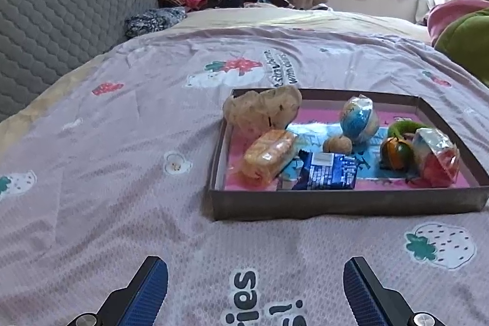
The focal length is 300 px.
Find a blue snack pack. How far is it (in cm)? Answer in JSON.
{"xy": [327, 170], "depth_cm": 27.8}
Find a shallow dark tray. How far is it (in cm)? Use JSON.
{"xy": [349, 203], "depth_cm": 25.4}
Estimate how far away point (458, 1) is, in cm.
62.1
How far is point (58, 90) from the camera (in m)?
0.565
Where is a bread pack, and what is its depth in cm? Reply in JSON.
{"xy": [268, 155], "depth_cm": 29.3}
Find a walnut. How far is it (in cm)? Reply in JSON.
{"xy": [337, 143], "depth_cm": 31.1}
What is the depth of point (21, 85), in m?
0.542
